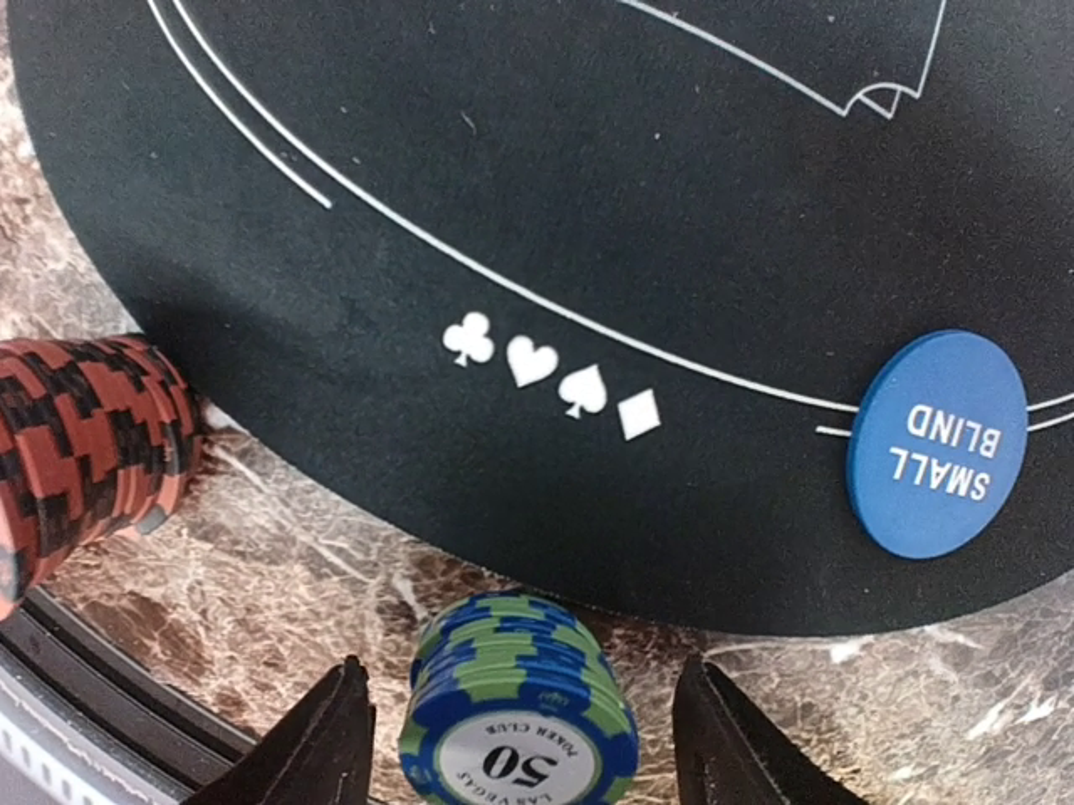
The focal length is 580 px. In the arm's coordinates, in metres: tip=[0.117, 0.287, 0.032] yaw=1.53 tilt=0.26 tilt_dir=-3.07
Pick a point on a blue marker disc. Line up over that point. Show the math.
Blue marker disc: pixel (942, 426)
Going straight down, the gripper lands at: (523, 695)
Offset right in the picture ~ 0.084 m
Offset up in the picture ~ 0.045 m
Picture right, in the arm's axes = (cos(yaw), sin(yaw)) = (cos(1.53), sin(1.53)) = (0.041, 0.999)
Picture up, in the arm's axes = (-sin(yaw), cos(yaw)) = (-0.999, 0.041)
Move = offset right * picture right + offset up * picture up = 0.084 * (0.041, 0.999) + 0.045 * (-0.999, 0.041) = (-0.042, 0.086) m
Goal = tip + move = (0.117, 0.287) + (-0.042, 0.086) = (0.075, 0.373) m
Distance to move = sqrt((-0.042)**2 + 0.086**2) = 0.096 m
Already lined up (within 0.02 m)? 0.096 >= 0.02, so no
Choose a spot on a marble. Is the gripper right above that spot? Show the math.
Marble: pixel (274, 579)
Going straight down, the gripper lands at: (523, 695)
Offset right in the picture ~ -0.054 m
Offset up in the picture ~ 0.011 m
Picture right, in the arm's axes = (cos(yaw), sin(yaw)) = (cos(1.53), sin(1.53)) = (0.041, 0.999)
Picture up, in the arm's axes = (-sin(yaw), cos(yaw)) = (-0.999, 0.041)
Move = offset right * picture right + offset up * picture up = -0.054 * (0.041, 0.999) + 0.011 * (-0.999, 0.041) = (-0.013, -0.053) m
Goal = tip + move = (0.117, 0.287) + (-0.013, -0.053) = (0.104, 0.234) m
Distance to move = sqrt((-0.013)**2 + (-0.053)**2) = 0.055 m
Lined up (within 0.02 m)? 0.055 >= 0.02, so no
